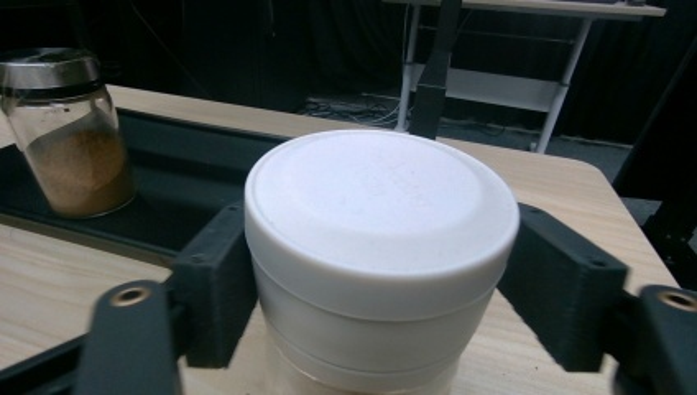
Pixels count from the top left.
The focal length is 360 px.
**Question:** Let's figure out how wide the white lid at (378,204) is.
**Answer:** around 5.5 cm

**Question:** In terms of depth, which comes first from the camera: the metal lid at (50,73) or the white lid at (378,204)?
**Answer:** the white lid

